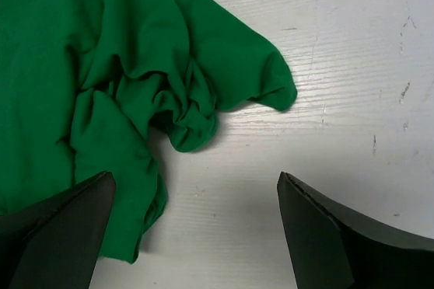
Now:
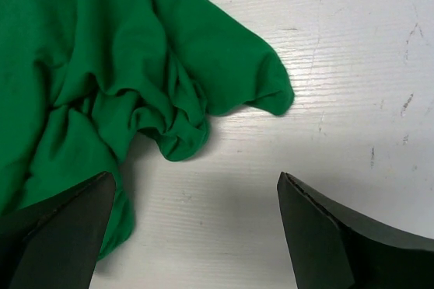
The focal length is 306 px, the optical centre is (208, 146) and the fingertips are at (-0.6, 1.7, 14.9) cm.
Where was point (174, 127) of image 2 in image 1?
[186, 117]
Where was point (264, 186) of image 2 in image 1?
[272, 180]
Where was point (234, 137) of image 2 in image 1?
[242, 132]
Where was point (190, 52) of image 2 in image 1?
[203, 52]
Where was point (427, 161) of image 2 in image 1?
[427, 147]
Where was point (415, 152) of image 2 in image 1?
[415, 138]
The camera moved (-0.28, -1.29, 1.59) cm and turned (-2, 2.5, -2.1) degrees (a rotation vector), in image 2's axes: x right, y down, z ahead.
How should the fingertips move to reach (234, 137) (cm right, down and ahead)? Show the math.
In image 1: (242, 132)
Lens distortion: small
With the camera's turn undone = (242, 132) rotated by (2, -2.5, 2.1) degrees = (229, 122)
Shift in y = 122 - 137 = -15 px
Pixels from centre = 122 - 146 = -24 px
Depth = (focal length · move down - pixels from centre · move ahead) / shift = (306 · (-1.29) - (-24) · 1.59) / (-15) = (-394.74 - (-38.16)) / (-15) = -356.58 / (-15) = 23.8 cm
Right of the camera = (x - centre x) · depth / focal length = (234 - 208) · 23.8 / 306 = 2.0 cm
Down from the camera = (y - centre y) · depth / focal length = (137 - 146) · 23.8 / 306 = -0.7 cm
Offset = (right, down, depth) - fingertips = (2.0, -0.7, 23.8) - (-0.6, 1.7, 14.9) = (2.6, -2.4, 8.9) cm
Between the fingers? no
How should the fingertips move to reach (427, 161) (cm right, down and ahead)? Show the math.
In image 1: (427, 147)
Lens distortion: small
With the camera's turn undone = (427, 147) rotated by (2, -2.5, 2.1) degrees = (407, 144)
Shift in x = 407 - 427 = -20 px
Pixels from centre = 407 - 208 = 199 px
Depth = (focal length · move right - pixels from centre · move ahead) / shift = (306 · (-0.28) - 199 · 1.59) / (-20) = (-85.68 - 316.41) / (-20) = -402.09 / (-20) = 20.1 cm
Right of the camera ≈ 14.6 cm
Down from the camera ≈ 1.1 cm
Offset = (right, down, depth) - fingertips = (14.6, 1.1, 20.1) - (-0.6, 1.7, 14.9) = (15.2, -0.6, 5.2) cm
Between the fingers? no
